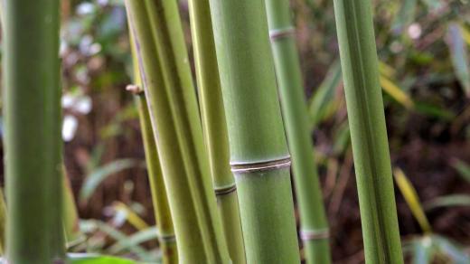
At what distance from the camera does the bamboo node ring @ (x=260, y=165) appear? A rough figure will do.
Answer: Approximately 50 cm
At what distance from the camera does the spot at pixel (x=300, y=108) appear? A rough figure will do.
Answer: Approximately 69 cm
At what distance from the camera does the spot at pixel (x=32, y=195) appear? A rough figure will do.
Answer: Approximately 42 cm
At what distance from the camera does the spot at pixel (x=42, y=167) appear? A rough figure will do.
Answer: Approximately 42 cm
